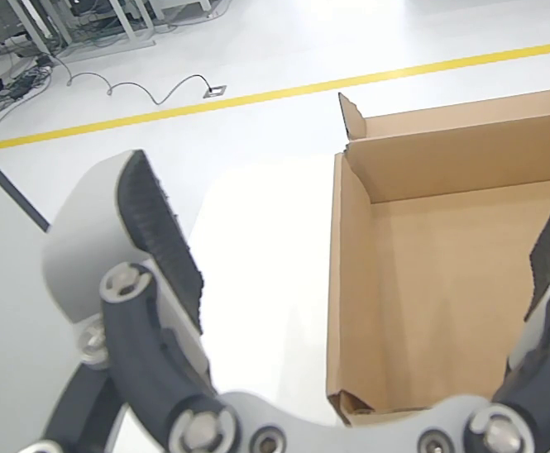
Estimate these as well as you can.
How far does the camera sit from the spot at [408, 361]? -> around 27.0 cm
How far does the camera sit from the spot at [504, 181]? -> around 34.1 cm
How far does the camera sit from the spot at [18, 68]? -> around 367.8 cm
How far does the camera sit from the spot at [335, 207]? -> around 29.9 cm
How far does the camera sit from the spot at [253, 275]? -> around 38.1 cm
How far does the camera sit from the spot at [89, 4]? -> around 378.7 cm
